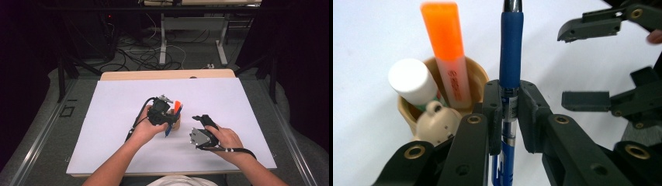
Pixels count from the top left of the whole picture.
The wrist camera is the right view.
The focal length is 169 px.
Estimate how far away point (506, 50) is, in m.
0.092
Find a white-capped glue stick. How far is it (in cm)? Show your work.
Position in the image: (411, 79)
Edges: (399, 94), (430, 72)
Apparent span = √((430 − 399)² + (94 − 72)²) = 38 px
True span ≈ 2.5 cm
Distance from the camera = focal length × true span ÷ apparent span = 169 × 2.5 ÷ 38 = 11.1 cm
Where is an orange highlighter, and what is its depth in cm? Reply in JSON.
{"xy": [445, 50], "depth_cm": 12.8}
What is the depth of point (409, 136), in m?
0.192
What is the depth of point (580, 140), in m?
0.061
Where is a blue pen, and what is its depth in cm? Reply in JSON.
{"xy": [511, 58], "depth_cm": 9.4}
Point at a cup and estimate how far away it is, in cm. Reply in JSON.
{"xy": [478, 73], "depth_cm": 15.9}
